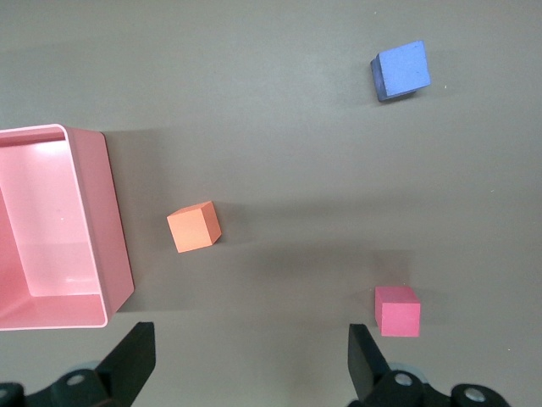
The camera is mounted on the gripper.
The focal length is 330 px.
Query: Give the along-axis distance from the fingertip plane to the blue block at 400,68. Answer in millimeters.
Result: 299 millimeters
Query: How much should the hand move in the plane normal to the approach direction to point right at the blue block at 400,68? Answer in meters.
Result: 0.181 meters to the right; 0.225 meters up
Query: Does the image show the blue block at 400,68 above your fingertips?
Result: yes
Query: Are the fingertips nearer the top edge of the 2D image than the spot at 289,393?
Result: yes
